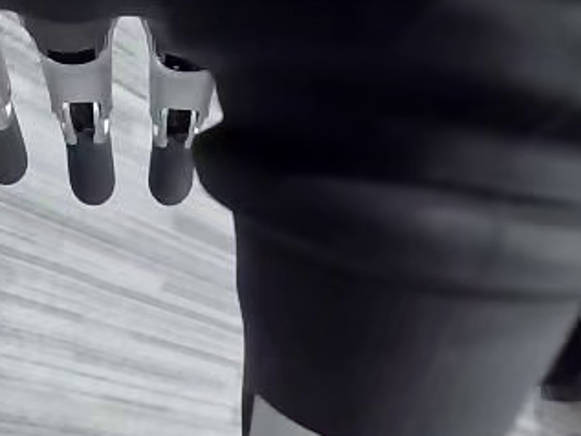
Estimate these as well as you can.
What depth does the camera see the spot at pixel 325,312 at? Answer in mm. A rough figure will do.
I'd say 63 millimeters.

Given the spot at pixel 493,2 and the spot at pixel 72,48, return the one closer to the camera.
Closer: the spot at pixel 493,2

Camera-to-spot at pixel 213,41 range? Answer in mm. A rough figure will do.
Around 64 millimeters.

